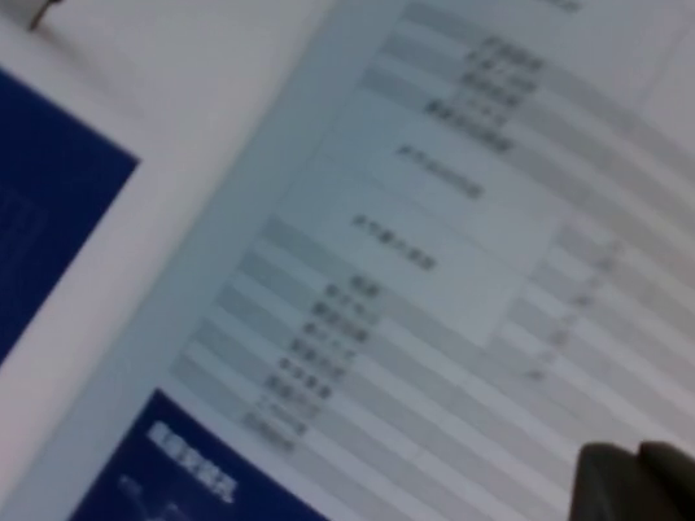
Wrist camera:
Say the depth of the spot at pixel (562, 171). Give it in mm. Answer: 207 millimetres.
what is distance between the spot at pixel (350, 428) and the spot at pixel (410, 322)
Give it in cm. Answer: 3 centimetres.
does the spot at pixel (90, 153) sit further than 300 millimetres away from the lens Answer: No.
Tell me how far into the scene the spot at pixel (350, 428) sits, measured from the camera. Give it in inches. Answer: 8 inches.
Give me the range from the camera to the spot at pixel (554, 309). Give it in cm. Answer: 20 centimetres.
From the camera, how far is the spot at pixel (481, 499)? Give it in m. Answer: 0.19 metres.
